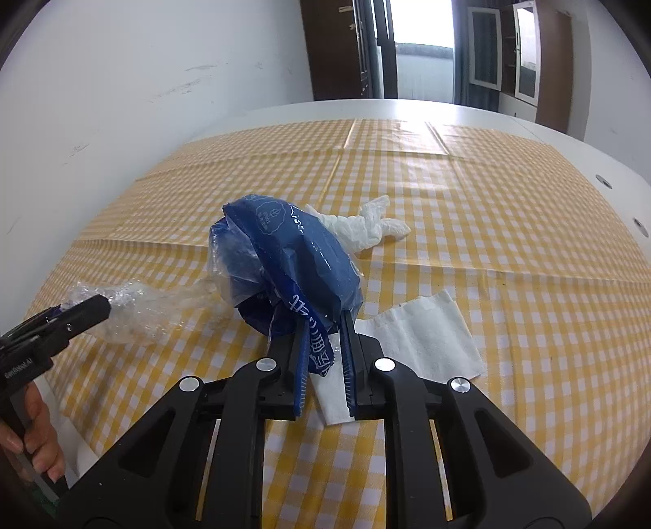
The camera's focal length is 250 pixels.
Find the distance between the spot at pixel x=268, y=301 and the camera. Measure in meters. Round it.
0.12 m

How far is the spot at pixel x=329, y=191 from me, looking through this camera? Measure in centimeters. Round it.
31 cm

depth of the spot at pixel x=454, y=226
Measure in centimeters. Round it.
24 cm

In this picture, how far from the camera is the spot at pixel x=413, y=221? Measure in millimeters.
246 mm

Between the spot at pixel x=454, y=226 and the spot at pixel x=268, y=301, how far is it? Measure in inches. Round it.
8 in

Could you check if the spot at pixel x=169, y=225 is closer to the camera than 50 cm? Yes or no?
Yes

